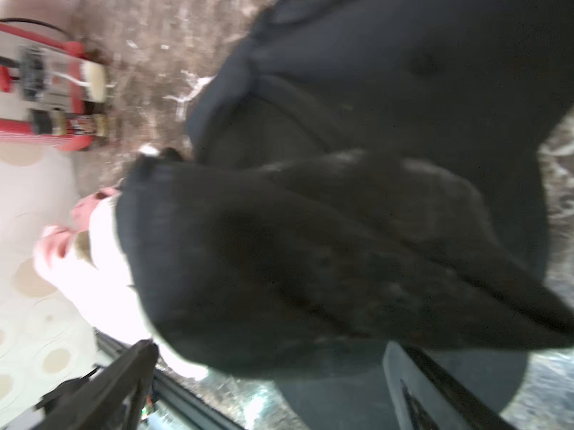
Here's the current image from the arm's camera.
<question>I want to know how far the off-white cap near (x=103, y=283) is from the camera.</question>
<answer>~0.224 meters</answer>
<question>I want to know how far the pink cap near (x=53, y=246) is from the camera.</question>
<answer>~0.321 meters</answer>
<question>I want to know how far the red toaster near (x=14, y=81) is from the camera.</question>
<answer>~0.374 meters</answer>
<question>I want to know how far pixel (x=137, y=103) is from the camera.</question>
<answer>~0.364 meters</answer>
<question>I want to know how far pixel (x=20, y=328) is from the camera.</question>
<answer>~0.577 meters</answer>
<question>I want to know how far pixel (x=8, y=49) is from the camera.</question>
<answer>~0.364 meters</answer>
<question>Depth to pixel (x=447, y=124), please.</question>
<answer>~0.141 meters</answer>
